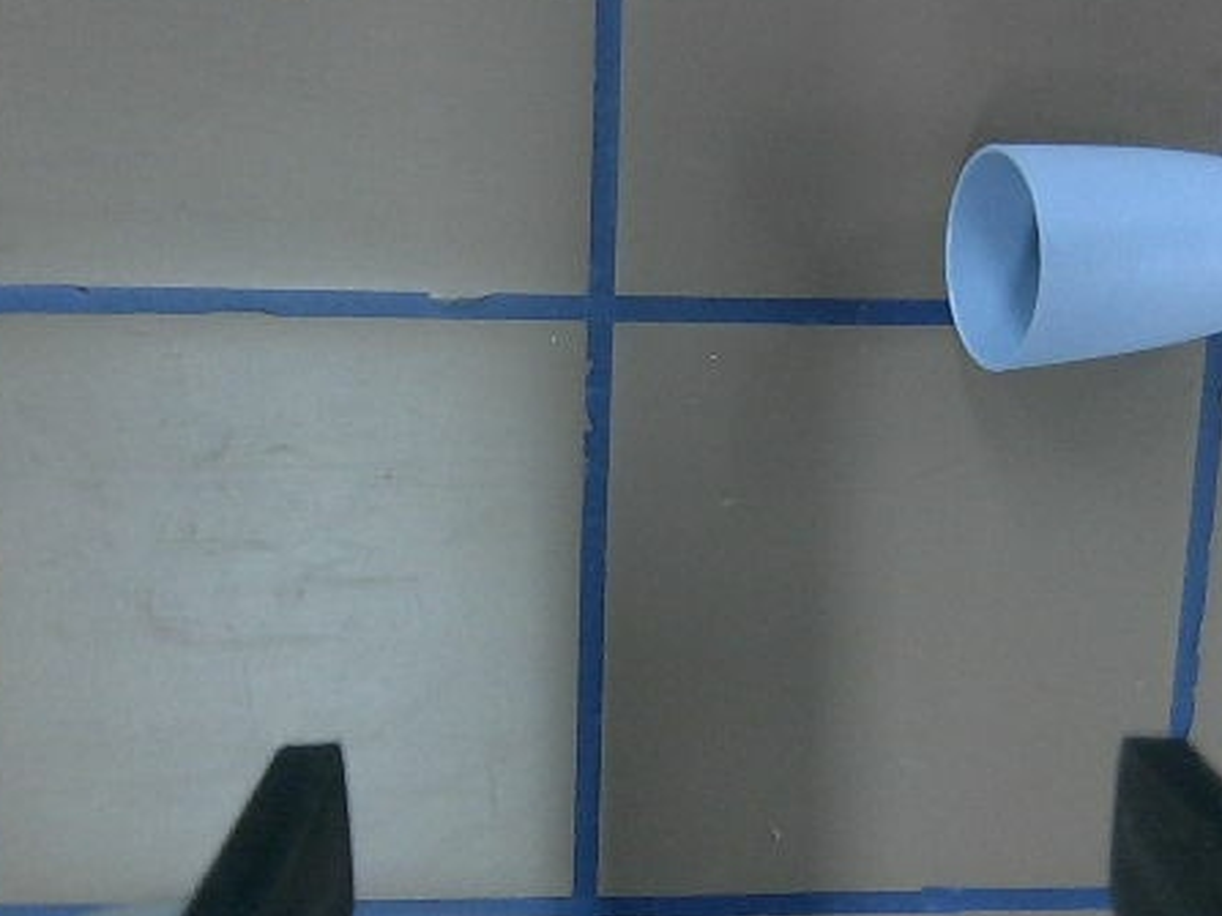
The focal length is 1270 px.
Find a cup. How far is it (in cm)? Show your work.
Pixel: (1081, 250)
Opposite edges: (1129, 149), (1129, 351)
Size in pixels = 351 - 149 = 202 px
Physical size ~ 6.9 cm
Distance from the camera = focal length * physical size / size in pixels = 1270 * 6.9 / 202 = 43.4 cm
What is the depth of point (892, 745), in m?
0.501
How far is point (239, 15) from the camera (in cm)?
45.5
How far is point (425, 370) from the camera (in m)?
0.475
